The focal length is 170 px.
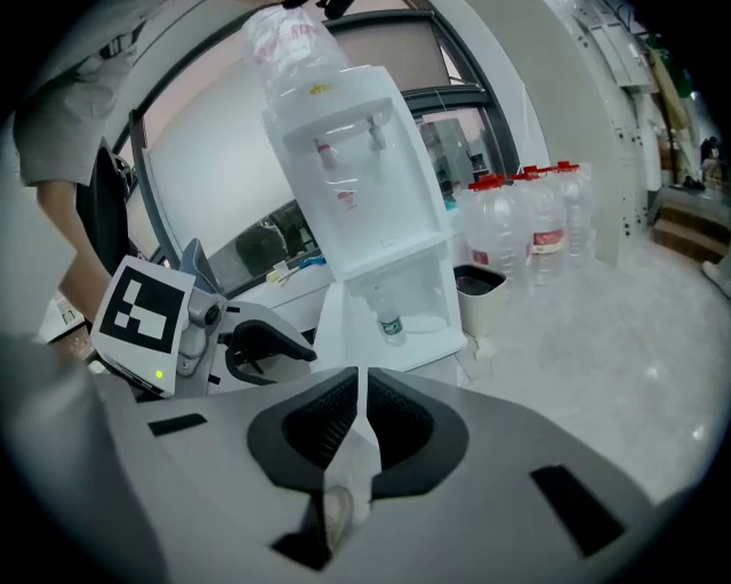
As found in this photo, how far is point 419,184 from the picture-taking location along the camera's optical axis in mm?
340

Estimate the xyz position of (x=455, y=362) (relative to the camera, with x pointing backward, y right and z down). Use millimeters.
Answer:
(-512, 304, 247)

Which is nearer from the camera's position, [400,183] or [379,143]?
[379,143]

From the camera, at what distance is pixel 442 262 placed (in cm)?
44.0

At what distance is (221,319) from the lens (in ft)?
0.443

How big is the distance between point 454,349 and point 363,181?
1.832 feet

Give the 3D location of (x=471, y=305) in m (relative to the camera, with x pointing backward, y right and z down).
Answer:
(-0.486, 0.334, 0.053)

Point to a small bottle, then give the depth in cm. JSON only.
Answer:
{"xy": [391, 325], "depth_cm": 53.2}

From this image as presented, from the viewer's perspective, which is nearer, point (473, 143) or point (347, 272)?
point (347, 272)

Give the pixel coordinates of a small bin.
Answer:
(480, 291)

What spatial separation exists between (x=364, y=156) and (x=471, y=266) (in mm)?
572

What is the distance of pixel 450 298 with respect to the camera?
0.486m

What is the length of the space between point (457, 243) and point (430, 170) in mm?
502

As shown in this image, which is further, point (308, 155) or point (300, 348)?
point (308, 155)

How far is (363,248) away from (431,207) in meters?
0.183

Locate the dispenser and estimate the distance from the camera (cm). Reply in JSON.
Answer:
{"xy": [360, 172], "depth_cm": 33.5}

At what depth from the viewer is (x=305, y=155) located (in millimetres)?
300

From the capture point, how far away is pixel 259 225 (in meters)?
1.043

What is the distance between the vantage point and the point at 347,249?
15.63 inches

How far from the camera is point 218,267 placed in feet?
3.730
